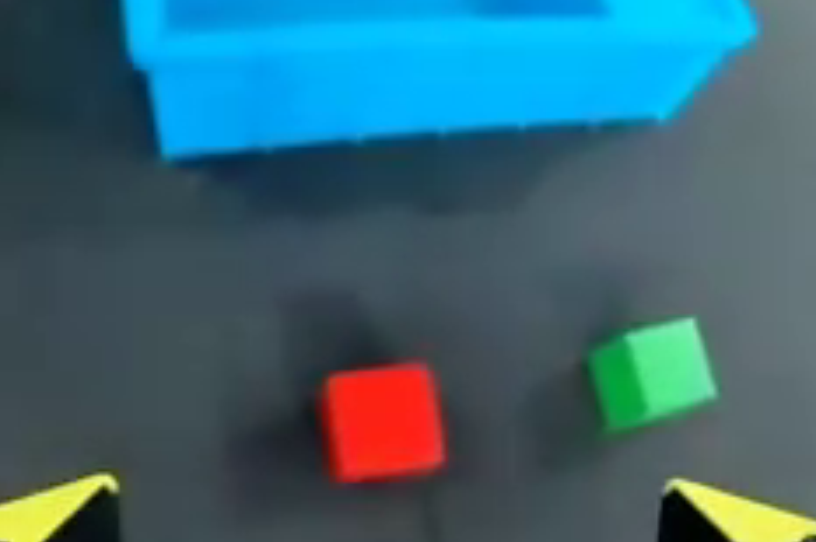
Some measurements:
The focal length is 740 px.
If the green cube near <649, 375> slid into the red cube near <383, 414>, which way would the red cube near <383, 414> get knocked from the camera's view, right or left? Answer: left
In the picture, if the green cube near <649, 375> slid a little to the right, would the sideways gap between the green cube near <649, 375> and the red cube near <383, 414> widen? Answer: yes
